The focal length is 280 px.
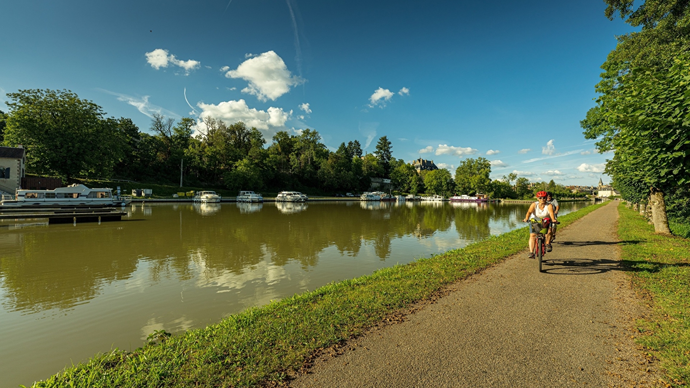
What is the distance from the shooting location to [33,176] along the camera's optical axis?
44.2 m

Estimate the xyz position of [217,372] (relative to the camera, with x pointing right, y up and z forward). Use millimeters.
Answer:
(-1564, -2197, 3494)

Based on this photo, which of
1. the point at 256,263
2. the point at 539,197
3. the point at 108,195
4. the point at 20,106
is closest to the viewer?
the point at 539,197

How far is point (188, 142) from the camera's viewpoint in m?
74.8

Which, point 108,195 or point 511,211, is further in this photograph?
point 511,211

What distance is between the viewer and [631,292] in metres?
6.24

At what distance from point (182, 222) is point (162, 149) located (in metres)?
59.6

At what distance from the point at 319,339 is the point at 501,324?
10.1ft

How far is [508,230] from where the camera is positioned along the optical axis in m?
20.9

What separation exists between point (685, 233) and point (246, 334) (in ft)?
71.4

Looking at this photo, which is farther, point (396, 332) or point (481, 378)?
point (396, 332)

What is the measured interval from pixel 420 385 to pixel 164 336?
15.2 ft

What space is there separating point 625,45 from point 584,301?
20.9 meters

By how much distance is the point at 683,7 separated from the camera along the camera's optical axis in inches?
568

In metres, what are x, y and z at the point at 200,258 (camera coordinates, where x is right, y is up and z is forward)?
(-5.92, -2.63, 11.66)

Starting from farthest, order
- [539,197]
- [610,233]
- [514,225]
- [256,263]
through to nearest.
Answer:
1. [514,225]
2. [610,233]
3. [256,263]
4. [539,197]

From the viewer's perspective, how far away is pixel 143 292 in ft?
25.5

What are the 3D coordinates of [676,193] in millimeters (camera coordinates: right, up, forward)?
(20482, 40, 17578)

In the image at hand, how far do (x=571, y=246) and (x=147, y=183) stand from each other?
7060 cm

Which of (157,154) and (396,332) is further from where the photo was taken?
(157,154)

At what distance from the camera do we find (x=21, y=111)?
38.6 meters

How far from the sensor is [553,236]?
8898 mm

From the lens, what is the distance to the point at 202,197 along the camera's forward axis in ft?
164
